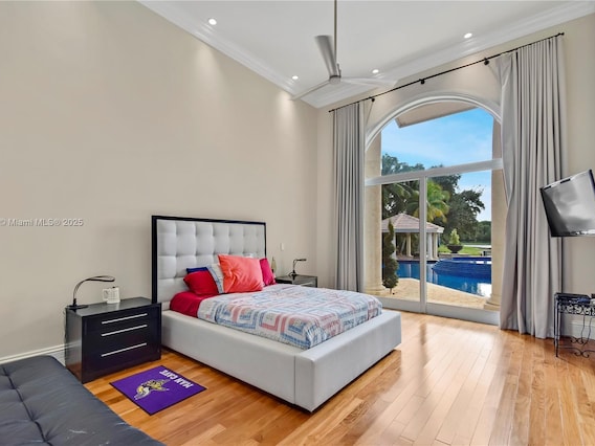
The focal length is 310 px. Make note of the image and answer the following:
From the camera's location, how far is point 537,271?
377 centimetres

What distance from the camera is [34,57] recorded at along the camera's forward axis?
102 inches

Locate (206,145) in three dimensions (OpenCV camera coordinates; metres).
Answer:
(-1.20, -1.03, 4.02)

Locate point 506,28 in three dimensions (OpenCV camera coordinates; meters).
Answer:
(2.67, -2.49, 4.08)

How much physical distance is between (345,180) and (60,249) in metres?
4.24

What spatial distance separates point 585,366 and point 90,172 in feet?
16.3

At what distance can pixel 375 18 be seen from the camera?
384 centimetres

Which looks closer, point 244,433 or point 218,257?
point 244,433

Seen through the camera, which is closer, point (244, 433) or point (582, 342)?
point (244, 433)

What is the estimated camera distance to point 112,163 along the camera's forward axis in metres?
3.09

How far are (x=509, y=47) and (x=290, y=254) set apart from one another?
4239 mm

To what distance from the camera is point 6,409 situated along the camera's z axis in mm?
1382

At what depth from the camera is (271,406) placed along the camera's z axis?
2170 mm

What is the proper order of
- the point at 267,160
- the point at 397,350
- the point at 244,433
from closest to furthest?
1. the point at 244,433
2. the point at 397,350
3. the point at 267,160

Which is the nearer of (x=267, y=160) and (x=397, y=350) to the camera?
(x=397, y=350)

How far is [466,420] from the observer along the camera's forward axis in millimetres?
2058

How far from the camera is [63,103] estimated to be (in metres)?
2.76

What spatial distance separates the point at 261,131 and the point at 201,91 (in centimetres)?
114

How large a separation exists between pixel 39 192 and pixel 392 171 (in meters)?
4.80

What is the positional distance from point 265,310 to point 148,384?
3.56ft

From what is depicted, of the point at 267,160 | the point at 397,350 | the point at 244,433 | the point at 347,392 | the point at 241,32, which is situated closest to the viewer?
the point at 244,433

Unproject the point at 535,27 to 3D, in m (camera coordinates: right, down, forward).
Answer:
(2.95, -2.42, 3.97)

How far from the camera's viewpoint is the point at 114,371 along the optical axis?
8.48 ft
